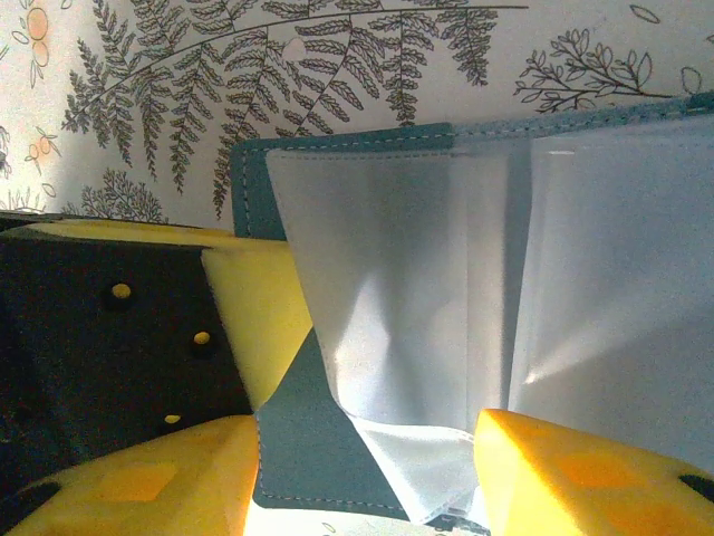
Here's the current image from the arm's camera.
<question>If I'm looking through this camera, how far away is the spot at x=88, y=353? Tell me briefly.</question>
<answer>About 7.7cm.</answer>
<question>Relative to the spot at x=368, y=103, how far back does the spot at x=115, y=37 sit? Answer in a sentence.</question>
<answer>It's 3.5cm deeper.</answer>
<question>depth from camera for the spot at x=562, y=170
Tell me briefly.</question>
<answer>About 8.8cm.</answer>
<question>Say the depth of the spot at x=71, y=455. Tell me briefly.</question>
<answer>Somewhere near 8.2cm.</answer>
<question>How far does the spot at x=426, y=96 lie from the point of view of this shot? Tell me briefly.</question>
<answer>10.0cm, roughly.</answer>
